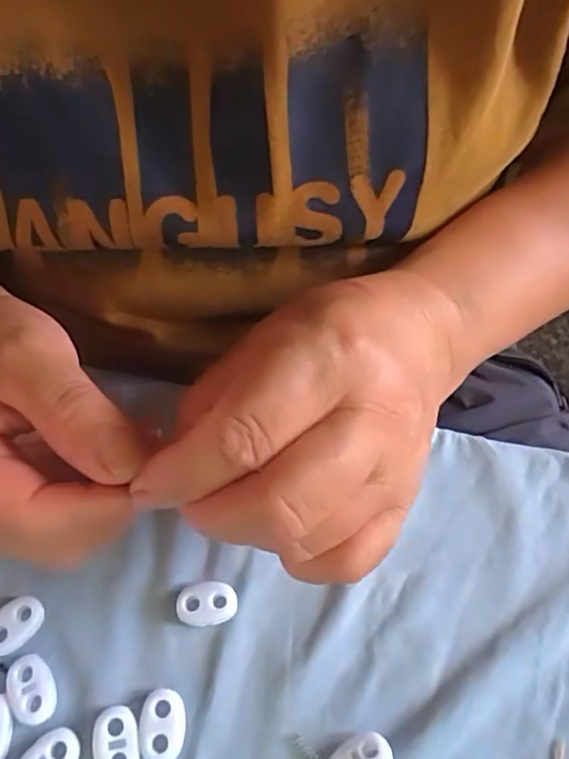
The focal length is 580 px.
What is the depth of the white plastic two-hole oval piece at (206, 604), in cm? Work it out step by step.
Opposite edges: (175, 604), (237, 604)
True size ≈ 2.3 cm
Size in the image = 237 − 175 = 62 px
Distance = focal length × true size / size in the image = 580 × 2.3 / 62 = 21.5 cm
